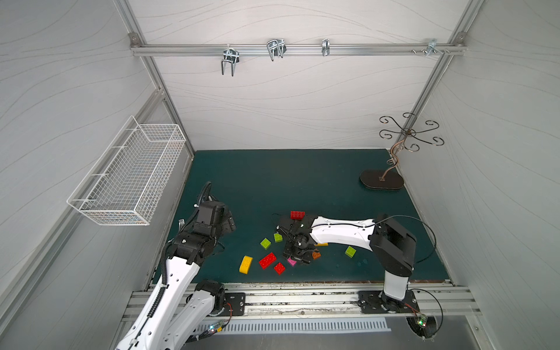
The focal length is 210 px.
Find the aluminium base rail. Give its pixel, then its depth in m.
(271, 300), 0.766 m
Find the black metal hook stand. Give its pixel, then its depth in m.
(374, 178), 1.100 m
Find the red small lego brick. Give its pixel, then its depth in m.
(279, 268), 0.813 m
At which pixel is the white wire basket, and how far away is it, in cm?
(126, 183), 69.9 cm
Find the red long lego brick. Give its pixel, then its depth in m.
(266, 262), 0.826 m
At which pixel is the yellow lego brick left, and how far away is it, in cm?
(247, 261), 83.2 cm
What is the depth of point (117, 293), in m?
0.70
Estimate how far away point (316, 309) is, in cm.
74.3
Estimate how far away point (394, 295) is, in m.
0.63
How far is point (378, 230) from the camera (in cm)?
51.8
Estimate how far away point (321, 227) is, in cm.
59.2
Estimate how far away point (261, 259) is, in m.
0.83
